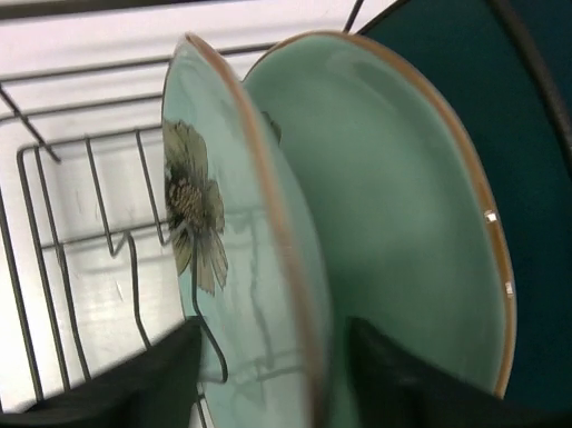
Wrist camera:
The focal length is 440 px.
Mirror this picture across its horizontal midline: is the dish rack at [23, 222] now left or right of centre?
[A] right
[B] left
B
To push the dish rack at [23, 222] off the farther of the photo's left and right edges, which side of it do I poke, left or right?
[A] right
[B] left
B
